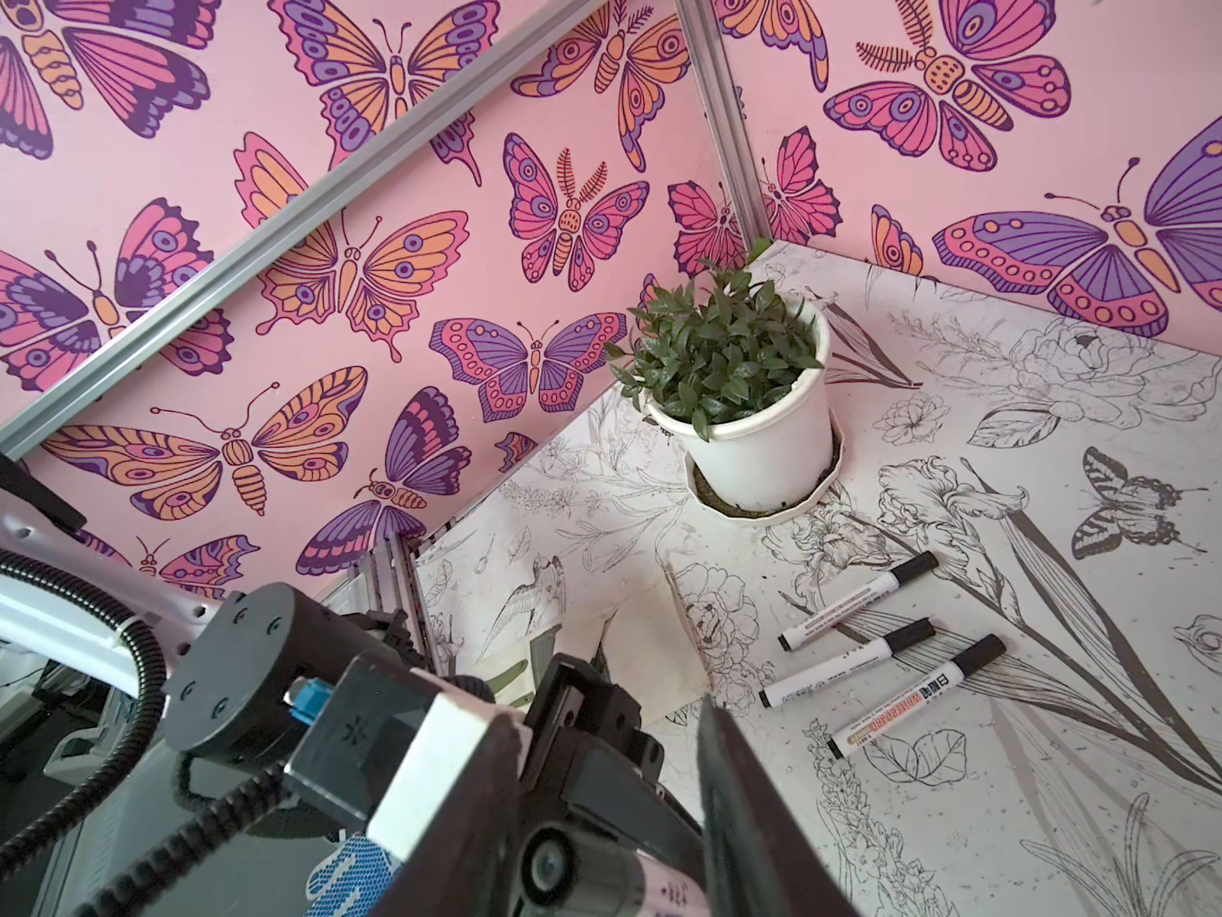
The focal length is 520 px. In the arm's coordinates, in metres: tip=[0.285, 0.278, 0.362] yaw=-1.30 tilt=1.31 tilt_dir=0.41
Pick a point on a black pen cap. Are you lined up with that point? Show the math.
Black pen cap: at (926, 562)
Going straight down, the gripper lands: below the image
Offset right in the image ~ 0.125 m
Offset up in the image ~ 0.204 m
Image right, in the arm's axes = (cos(yaw), sin(yaw)) = (cos(-1.30), sin(-1.30)) = (0.267, -0.964)
Image up, in the arm's axes = (-sin(yaw), cos(yaw)) = (0.964, 0.267)
Move = offset right * image right + offset up * image up = 0.125 * (0.267, -0.964) + 0.204 * (0.964, 0.267) = (0.230, -0.066) m
Target = tip + move = (0.285, 0.278) + (0.230, -0.066) = (0.515, 0.212) m
Length of the move = sqrt(0.230**2 + (-0.066)**2) = 0.239 m
Lined up (within 0.02 m)? 0.239 >= 0.02, so no
